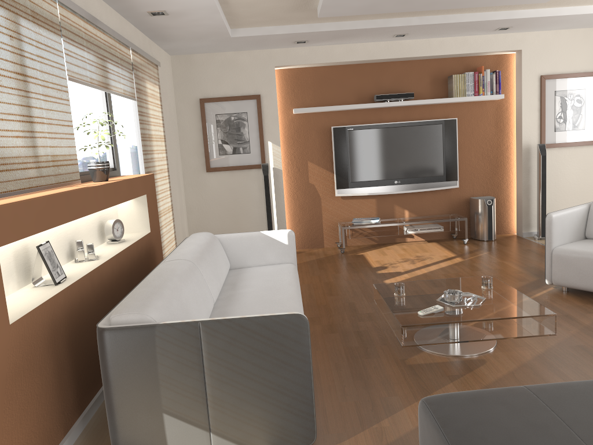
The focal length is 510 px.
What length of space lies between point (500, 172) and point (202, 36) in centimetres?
408

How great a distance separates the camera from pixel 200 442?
2238 mm

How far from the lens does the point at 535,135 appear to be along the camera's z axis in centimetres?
638

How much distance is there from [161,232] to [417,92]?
3.67m

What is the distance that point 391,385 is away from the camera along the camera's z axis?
2.87 m

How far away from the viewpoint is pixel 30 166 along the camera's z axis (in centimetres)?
248

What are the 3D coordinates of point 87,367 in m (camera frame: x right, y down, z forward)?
(-1.13, 0.79, 2.79)

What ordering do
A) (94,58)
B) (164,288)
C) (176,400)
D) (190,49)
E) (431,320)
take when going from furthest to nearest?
1. (190,49)
2. (94,58)
3. (431,320)
4. (164,288)
5. (176,400)

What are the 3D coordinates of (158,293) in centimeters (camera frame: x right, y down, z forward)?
(-67, 34, 248)

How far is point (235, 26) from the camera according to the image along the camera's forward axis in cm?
522

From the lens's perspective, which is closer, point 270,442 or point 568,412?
point 568,412

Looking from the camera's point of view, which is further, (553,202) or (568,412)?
(553,202)

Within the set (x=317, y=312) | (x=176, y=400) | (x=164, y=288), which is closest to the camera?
(x=176, y=400)

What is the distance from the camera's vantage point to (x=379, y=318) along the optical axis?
3940 mm

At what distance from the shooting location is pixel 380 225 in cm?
630

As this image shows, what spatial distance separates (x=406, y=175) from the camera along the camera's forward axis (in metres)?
6.56

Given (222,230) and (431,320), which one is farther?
(222,230)

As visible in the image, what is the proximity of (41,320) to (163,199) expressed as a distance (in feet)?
9.53

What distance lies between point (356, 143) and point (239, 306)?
3730mm

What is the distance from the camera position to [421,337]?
306 cm

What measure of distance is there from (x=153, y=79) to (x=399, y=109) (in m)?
3.08

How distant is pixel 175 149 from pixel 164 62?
3.19ft

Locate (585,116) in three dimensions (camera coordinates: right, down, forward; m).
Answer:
(3.58, -1.31, 6.35)
